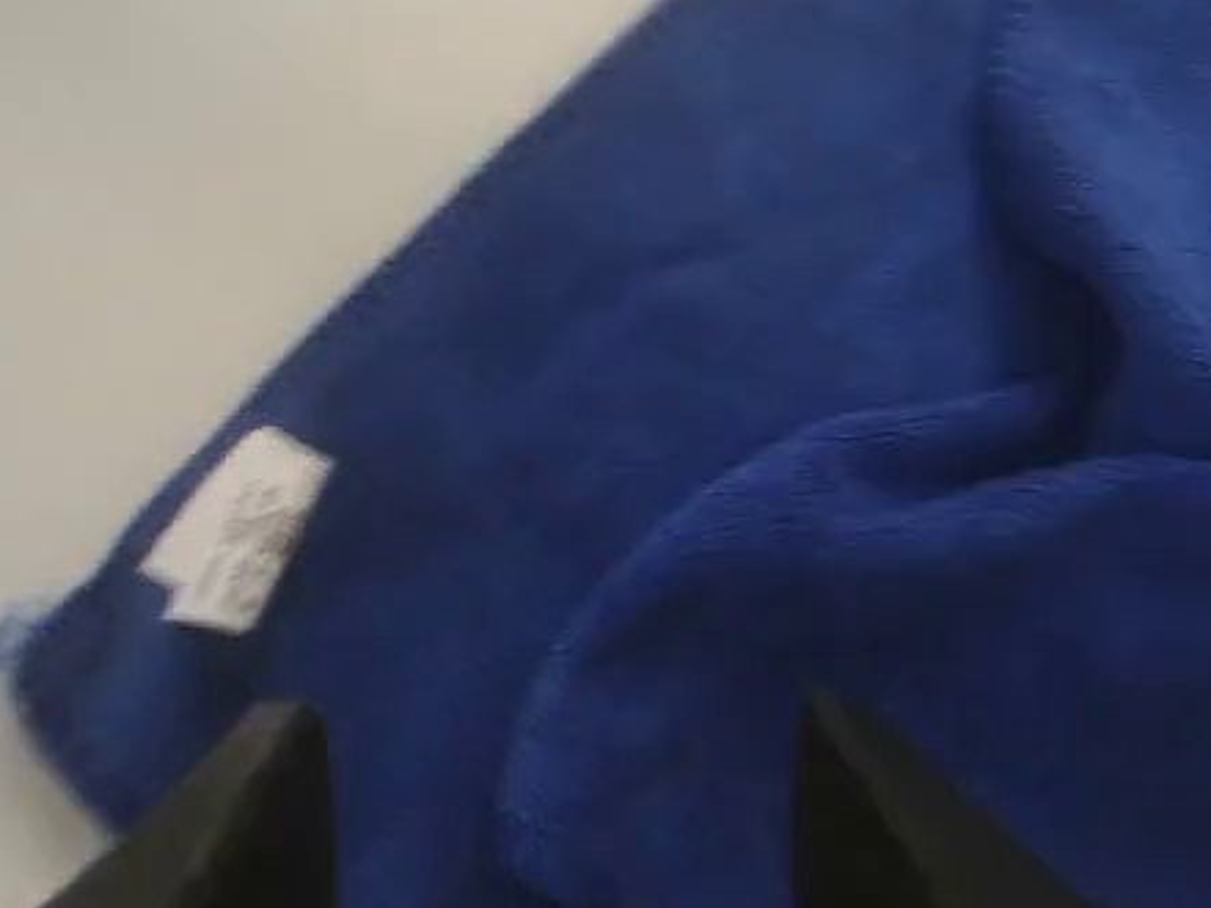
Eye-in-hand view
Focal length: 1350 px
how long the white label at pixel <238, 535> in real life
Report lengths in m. It comes to about 0.033 meters.
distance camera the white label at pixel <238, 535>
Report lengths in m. It's roughly 0.202 meters from the lens.
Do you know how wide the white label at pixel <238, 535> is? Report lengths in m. It measures about 0.018 meters.
